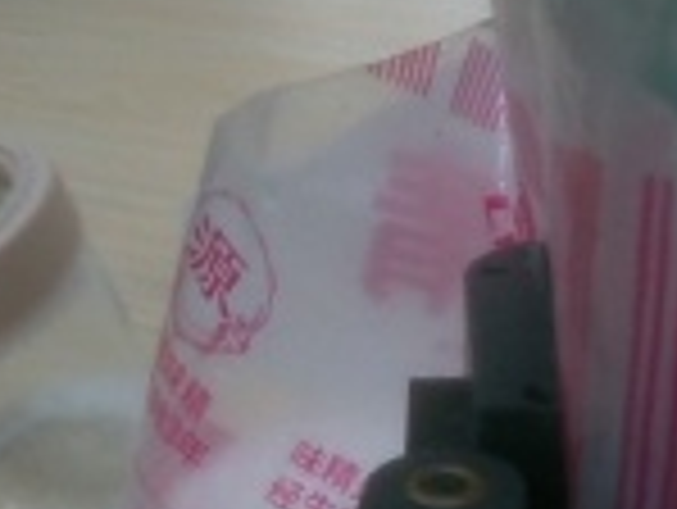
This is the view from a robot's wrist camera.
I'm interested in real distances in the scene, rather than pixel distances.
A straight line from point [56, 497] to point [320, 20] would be 326 mm long.
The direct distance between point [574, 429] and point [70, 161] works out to 393 mm.
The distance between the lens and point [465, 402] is 90 mm.
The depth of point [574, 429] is 75 mm.
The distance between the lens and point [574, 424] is 75 mm.
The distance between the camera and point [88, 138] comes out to 457 mm.
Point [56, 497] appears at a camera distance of 230 mm.
